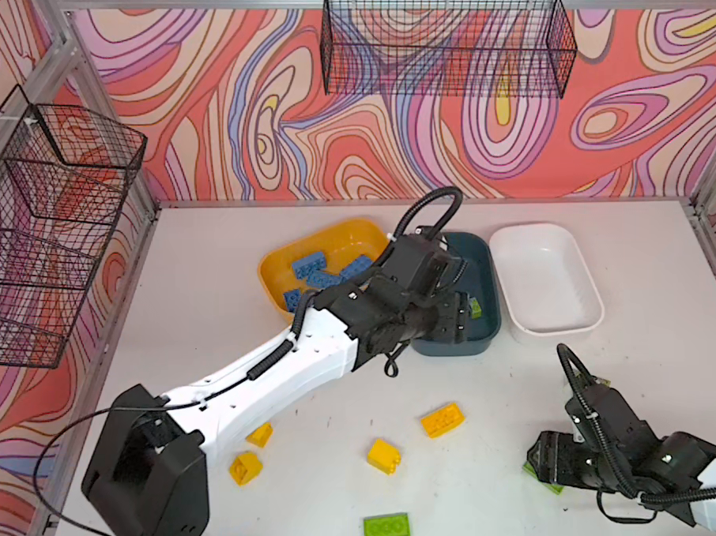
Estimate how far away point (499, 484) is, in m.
0.86
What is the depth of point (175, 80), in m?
1.06
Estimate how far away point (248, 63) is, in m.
1.05
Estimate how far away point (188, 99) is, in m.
1.10
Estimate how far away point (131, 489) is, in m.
0.46
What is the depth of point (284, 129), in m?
1.15
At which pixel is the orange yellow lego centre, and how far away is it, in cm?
(436, 423), 91.6 cm
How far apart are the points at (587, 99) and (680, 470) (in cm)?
74.3
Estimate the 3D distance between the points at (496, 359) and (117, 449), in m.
0.68
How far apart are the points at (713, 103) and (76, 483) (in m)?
1.28
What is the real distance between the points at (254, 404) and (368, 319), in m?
0.14
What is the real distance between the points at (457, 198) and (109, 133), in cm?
55.7
